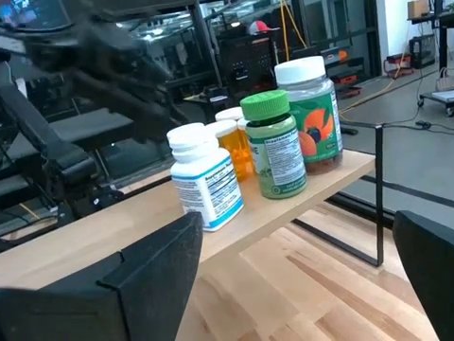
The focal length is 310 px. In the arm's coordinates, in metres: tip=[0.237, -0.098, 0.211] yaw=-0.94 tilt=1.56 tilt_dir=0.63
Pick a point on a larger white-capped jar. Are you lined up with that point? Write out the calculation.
Larger white-capped jar: pixel (310, 108)
Where the gripper would land, going straight down: below the image
Offset right in the image ≈ 0.025 m
Offset up in the image ≈ 0.212 m
Image right, in the arm's axes = (cos(yaw), sin(yaw)) = (cos(-0.94), sin(-0.94)) = (0.590, -0.808)
Image up, in the arm's axes = (-sin(yaw), cos(yaw)) = (0.808, 0.590)
Move = offset right × image right + offset up × image up = 0.025 × (0.590, -0.808) + 0.212 × (0.808, 0.590) = (0.186, 0.105) m
New position = tip + move = (0.237, -0.098) + (0.186, 0.105) = (0.423, 0.007) m
Length of the move = √(0.186² + 0.105²) = 0.214 m
Lined up (within 0.02 m)? 0.214 ≥ 0.02, so no
